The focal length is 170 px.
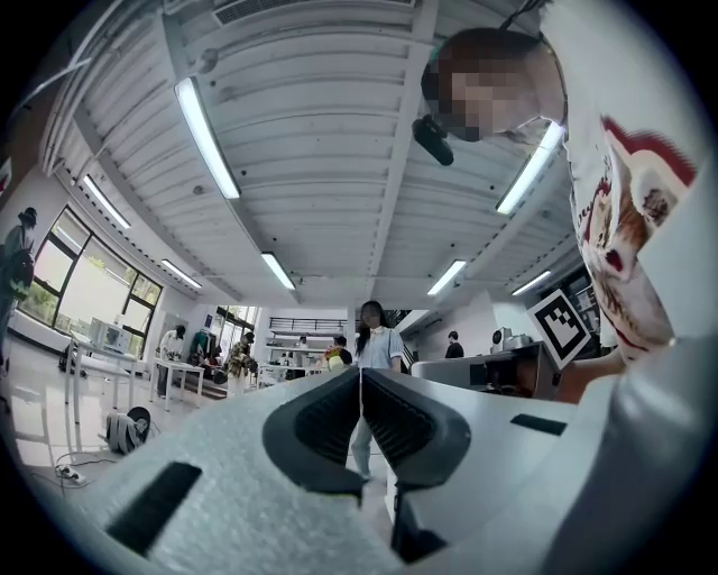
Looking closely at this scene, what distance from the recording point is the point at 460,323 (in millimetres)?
5024

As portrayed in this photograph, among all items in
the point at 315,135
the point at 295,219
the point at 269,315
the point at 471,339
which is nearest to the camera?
the point at 315,135

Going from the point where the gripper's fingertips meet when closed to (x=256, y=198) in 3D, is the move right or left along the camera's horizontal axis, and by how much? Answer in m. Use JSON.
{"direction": "left", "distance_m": 1.344}

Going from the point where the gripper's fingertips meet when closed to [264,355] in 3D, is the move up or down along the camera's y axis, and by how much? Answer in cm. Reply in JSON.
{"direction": "down", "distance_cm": 172.9}

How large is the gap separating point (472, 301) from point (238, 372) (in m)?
6.087

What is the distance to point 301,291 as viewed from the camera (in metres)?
4.381

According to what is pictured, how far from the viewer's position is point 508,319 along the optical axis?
3773mm

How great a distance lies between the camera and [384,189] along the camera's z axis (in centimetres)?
188.5

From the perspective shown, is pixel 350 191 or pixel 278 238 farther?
pixel 278 238

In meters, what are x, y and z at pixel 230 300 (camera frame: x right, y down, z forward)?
(-4.032, 0.466, 4.592)

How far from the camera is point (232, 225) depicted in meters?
2.233

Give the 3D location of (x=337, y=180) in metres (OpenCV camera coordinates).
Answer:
(-0.247, -1.221, 1.767)

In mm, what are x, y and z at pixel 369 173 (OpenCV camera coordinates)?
(126, -1266, 1704)

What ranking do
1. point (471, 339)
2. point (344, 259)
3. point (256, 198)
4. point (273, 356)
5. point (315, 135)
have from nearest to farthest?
1. point (315, 135)
2. point (256, 198)
3. point (344, 259)
4. point (273, 356)
5. point (471, 339)

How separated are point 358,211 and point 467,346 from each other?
5.140 meters

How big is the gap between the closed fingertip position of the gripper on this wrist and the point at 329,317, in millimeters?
5443

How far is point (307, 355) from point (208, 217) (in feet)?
11.506

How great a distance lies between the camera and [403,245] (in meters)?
2.818

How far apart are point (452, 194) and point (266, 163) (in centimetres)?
228.2

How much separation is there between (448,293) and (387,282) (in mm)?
1895

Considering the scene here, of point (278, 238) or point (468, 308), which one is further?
point (468, 308)

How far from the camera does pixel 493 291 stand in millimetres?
4097

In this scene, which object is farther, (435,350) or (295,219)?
(435,350)

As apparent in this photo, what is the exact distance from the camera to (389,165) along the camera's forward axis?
158.1 centimetres

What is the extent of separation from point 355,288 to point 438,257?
2.088 meters

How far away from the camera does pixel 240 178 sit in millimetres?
1588

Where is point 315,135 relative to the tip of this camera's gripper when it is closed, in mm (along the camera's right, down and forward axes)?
(-423, -1519, 1190)
